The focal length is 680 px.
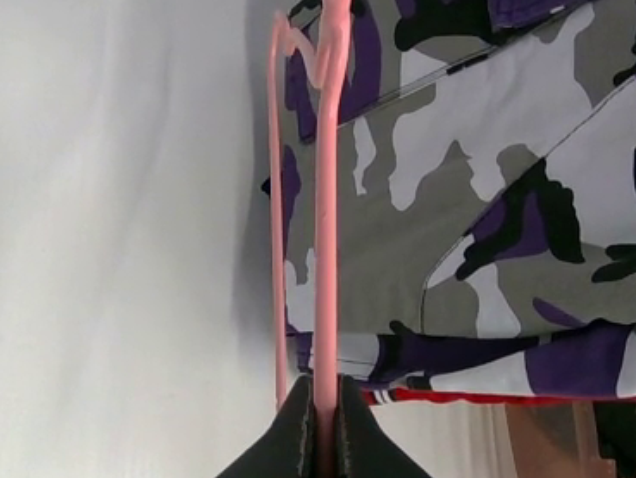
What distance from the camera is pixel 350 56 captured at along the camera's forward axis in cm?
40.6

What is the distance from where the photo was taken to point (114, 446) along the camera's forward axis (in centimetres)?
36.3

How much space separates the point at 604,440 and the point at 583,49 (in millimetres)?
310

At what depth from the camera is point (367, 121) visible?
1.300ft

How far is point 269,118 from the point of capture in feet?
1.618

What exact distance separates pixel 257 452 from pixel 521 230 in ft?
0.735

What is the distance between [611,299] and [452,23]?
174 millimetres

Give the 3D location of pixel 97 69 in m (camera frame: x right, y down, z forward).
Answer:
(-0.134, -0.102, 0.423)

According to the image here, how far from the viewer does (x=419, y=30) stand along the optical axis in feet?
1.218

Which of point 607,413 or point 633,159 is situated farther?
point 607,413

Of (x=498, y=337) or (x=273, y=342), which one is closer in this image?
(x=498, y=337)

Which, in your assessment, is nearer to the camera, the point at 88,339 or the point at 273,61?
the point at 88,339

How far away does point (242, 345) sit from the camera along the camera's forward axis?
0.433m

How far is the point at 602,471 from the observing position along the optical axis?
0.460m

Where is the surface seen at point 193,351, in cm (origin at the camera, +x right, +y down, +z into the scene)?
(-7.6, 6.9, 41.1)

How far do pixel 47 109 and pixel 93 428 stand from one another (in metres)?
0.183

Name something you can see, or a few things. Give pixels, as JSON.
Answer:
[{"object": "bare pink hanger", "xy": [330, 149]}]

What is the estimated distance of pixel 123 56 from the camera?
0.438 metres
